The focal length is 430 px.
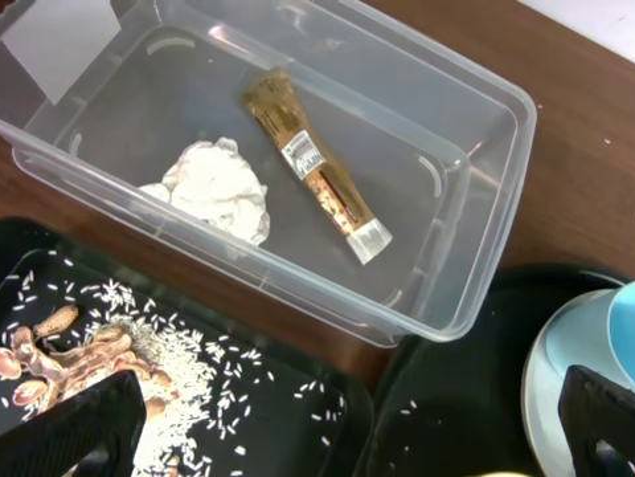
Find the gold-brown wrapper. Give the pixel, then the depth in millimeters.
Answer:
(315, 167), 324 millimeters

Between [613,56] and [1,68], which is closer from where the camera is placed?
[1,68]

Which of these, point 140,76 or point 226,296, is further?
point 140,76

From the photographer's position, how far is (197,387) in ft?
0.981

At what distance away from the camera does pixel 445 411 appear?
31.4cm

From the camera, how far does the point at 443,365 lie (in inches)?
12.76

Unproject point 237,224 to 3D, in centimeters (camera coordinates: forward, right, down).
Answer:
(29.3, -5.3, -0.9)

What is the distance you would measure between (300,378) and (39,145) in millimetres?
212

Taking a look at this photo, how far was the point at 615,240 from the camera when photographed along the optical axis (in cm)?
38.3

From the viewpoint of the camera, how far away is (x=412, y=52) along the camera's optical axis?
296mm

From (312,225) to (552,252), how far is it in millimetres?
218

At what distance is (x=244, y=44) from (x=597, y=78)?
37.3 centimetres

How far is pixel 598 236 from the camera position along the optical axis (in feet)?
1.253

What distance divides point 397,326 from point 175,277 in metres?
0.172

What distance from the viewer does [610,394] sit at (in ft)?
0.243

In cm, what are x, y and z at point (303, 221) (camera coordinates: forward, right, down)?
(34.2, -1.0, -1.3)

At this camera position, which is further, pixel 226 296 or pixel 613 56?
pixel 613 56

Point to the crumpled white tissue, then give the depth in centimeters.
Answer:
[217,188], 29.3 centimeters

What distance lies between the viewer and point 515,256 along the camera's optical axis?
365 millimetres
